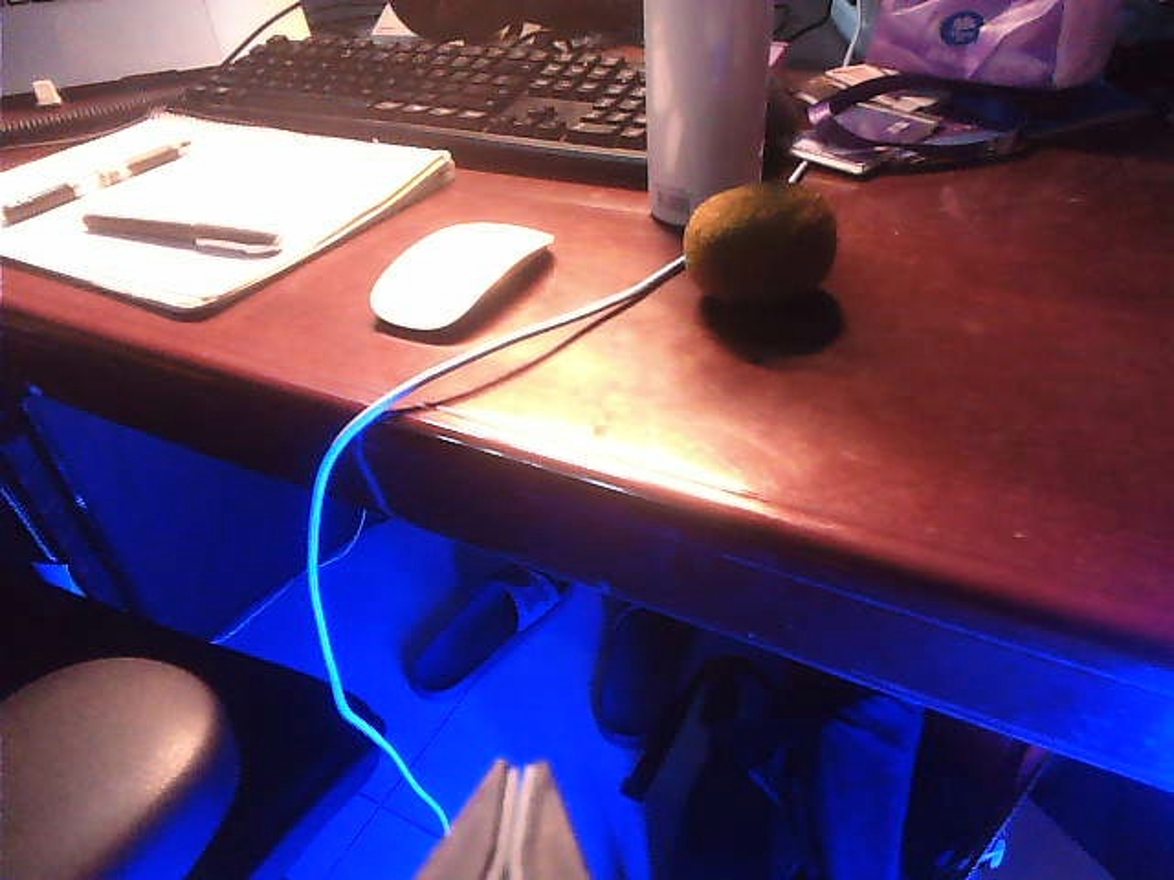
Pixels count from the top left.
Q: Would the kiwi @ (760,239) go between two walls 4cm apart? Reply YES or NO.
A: NO.
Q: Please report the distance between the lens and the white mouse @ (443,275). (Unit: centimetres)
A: 41.6cm.
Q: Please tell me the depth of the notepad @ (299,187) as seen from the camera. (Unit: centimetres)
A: 52.5cm.
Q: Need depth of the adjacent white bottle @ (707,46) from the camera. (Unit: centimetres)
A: 41.7cm.
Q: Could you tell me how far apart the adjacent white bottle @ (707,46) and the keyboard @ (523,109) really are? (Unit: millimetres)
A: 205mm.
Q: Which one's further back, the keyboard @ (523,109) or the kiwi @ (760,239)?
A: The keyboard.
